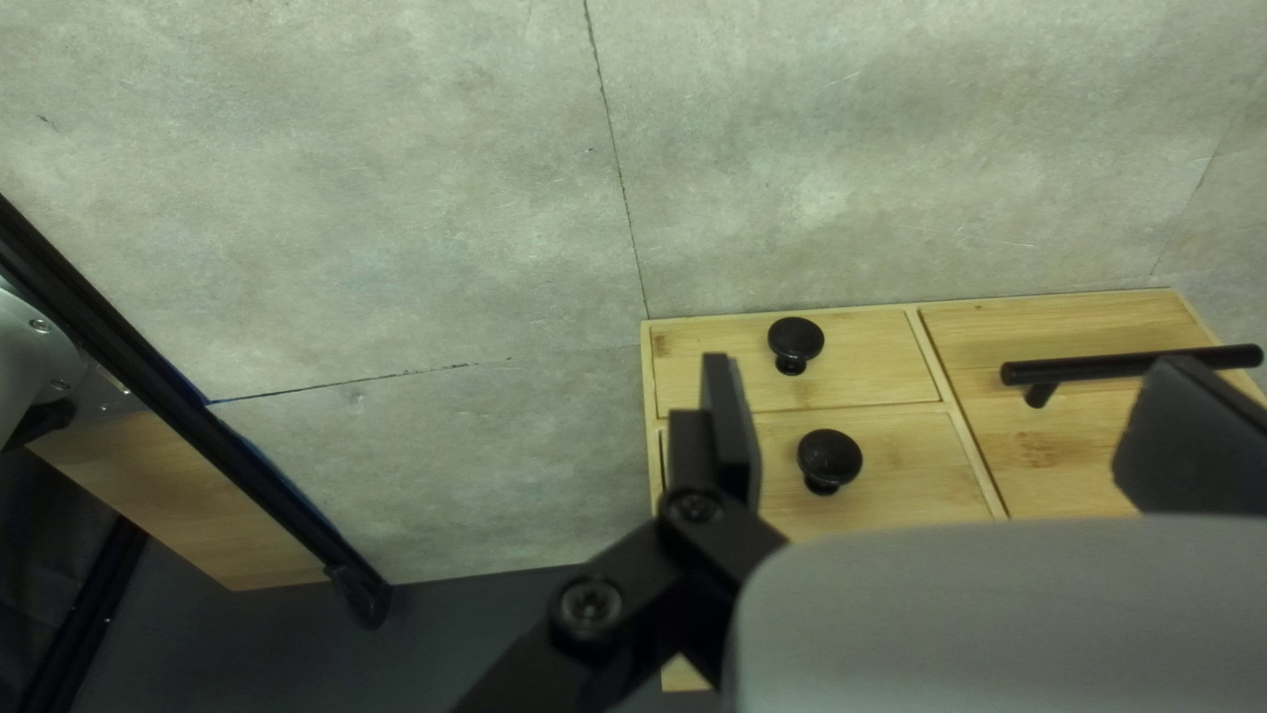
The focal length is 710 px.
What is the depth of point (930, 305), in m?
0.432
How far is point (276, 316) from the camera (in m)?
0.423
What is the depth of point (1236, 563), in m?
0.076
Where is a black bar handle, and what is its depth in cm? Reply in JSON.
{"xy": [1122, 364], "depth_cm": 35.1}
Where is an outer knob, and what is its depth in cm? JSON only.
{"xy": [796, 340], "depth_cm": 38.5}
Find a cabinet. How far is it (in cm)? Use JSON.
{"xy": [1056, 331], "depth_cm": 41.5}
